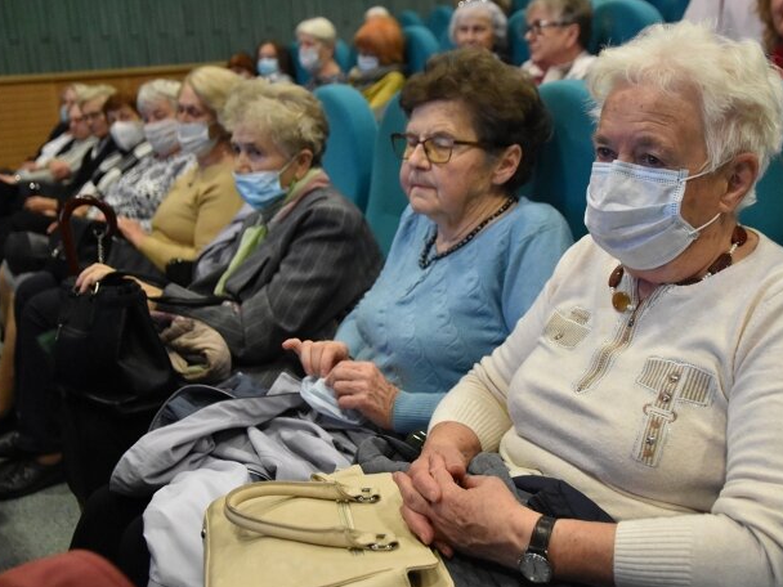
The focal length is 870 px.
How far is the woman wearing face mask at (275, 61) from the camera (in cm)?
643.8
